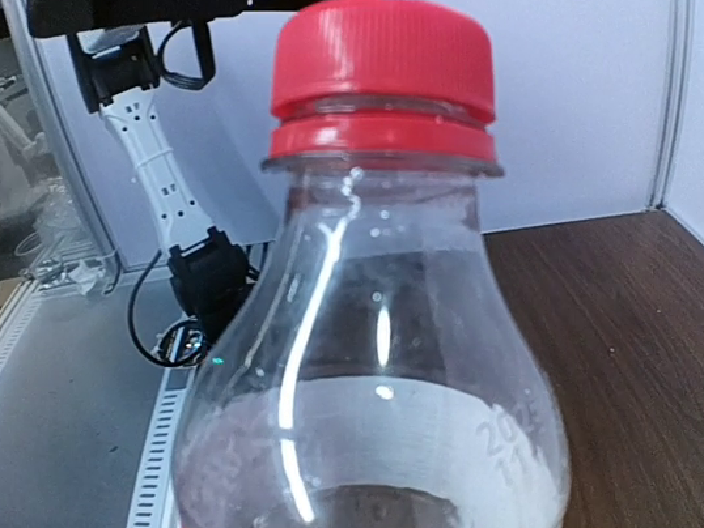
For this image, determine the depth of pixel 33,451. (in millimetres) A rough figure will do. 419
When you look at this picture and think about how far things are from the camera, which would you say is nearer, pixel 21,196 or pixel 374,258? pixel 374,258
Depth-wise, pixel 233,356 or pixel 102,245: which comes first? pixel 233,356
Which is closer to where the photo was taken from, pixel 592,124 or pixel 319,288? pixel 319,288
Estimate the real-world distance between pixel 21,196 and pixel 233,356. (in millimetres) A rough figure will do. 1373
